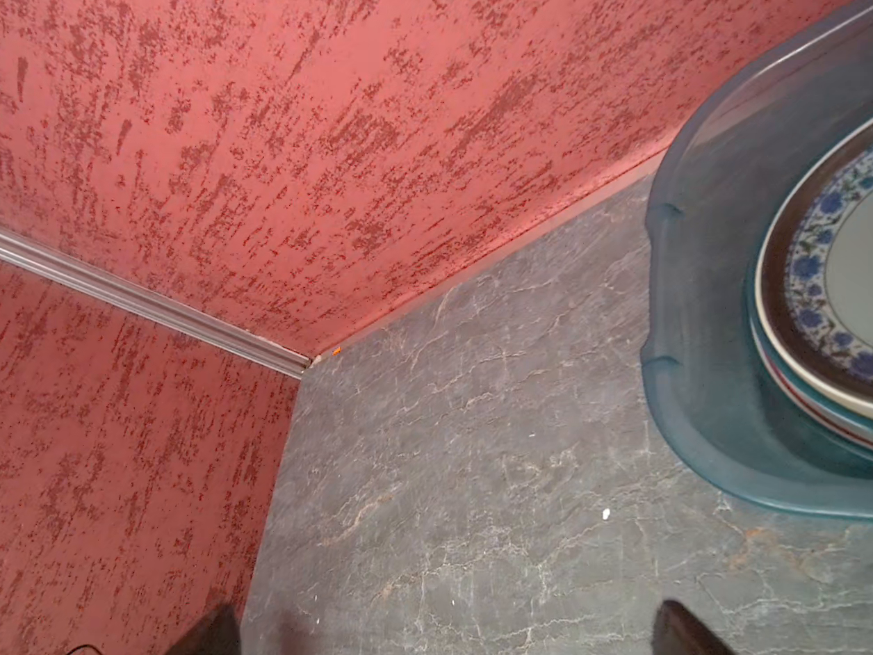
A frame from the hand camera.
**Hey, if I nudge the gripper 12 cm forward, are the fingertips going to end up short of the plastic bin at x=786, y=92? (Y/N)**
Y

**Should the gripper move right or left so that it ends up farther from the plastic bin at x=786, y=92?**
left

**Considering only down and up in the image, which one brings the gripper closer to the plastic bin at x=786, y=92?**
up

